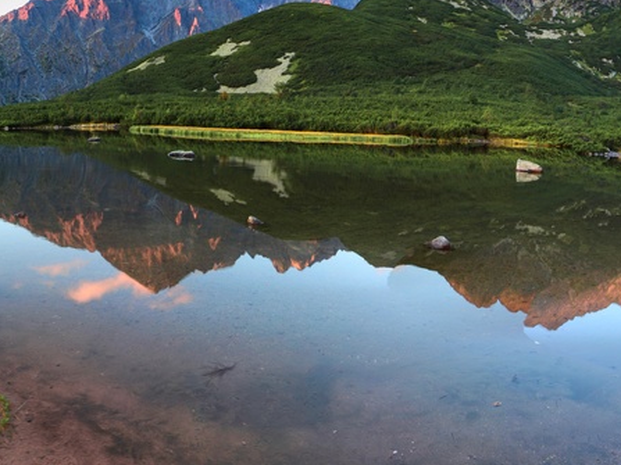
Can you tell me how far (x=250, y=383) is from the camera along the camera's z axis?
12.6 meters

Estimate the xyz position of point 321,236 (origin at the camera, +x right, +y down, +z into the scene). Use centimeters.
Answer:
(52, 21, 2816)

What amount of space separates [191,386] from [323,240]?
15575 mm

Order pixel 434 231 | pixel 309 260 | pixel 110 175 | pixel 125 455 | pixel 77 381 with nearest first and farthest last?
1. pixel 125 455
2. pixel 77 381
3. pixel 309 260
4. pixel 434 231
5. pixel 110 175

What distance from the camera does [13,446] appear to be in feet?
31.8

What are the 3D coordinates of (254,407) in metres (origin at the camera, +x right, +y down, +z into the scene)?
(-1.14, 3.56, 11.54)

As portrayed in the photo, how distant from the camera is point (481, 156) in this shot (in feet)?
258

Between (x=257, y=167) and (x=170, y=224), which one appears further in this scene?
(x=257, y=167)

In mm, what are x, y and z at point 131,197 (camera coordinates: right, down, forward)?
(-12268, -2370, 38660)

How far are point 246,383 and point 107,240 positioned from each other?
15994 millimetres

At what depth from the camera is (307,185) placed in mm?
46590

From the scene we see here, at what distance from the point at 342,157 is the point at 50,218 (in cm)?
4465

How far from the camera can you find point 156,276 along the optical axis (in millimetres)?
20791

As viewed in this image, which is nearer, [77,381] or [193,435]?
[193,435]

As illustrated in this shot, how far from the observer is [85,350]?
14033 millimetres

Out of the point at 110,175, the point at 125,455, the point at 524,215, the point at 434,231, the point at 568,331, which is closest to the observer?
the point at 125,455

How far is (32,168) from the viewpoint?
55798 mm

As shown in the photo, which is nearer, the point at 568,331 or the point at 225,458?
the point at 225,458

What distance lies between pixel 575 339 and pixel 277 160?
53.1 m

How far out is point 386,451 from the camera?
33.3 feet

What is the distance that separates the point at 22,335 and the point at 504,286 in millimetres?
15841

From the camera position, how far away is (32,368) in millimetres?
13000

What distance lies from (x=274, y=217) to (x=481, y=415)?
22411 millimetres
